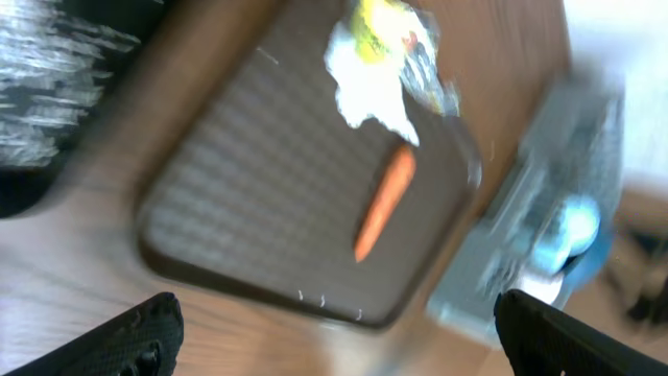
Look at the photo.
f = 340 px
In 3D, how far are the fingertips from the carrot located at (x=400, y=171) in cm? Answer: 28.8
